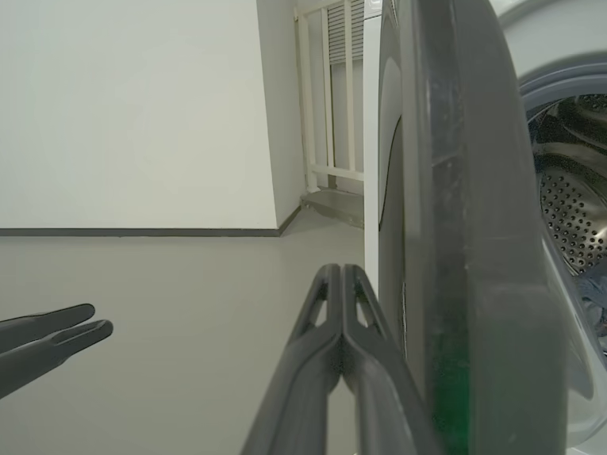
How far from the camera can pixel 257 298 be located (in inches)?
47.16

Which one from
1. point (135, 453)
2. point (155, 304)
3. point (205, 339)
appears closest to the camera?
point (135, 453)

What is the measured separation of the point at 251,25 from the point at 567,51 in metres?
1.29

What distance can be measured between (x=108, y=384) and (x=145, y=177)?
38.19 inches

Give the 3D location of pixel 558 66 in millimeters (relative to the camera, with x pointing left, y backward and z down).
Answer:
(-211, -302, -133)

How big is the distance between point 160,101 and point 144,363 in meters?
1.02

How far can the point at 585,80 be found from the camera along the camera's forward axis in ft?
0.94

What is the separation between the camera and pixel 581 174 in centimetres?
58.0

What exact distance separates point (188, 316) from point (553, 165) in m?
0.96

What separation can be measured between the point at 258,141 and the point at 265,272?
51.2 centimetres

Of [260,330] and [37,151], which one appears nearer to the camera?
[260,330]

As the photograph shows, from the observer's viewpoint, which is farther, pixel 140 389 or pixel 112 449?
pixel 140 389

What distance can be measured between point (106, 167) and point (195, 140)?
1.323ft

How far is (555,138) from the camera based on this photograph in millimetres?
581

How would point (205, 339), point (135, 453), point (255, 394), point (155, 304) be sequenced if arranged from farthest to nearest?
point (155, 304)
point (205, 339)
point (255, 394)
point (135, 453)

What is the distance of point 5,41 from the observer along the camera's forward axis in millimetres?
1548

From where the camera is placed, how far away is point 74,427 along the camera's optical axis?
76.3cm

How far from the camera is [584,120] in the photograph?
0.54 m

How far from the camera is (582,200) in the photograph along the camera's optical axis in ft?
1.92

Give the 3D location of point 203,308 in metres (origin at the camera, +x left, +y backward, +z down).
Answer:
(0.284, -1.155, 0.233)

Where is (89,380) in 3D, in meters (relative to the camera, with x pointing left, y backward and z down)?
(0.468, -0.891, 0.335)

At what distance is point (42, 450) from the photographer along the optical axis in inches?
28.06

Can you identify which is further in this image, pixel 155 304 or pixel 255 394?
pixel 155 304
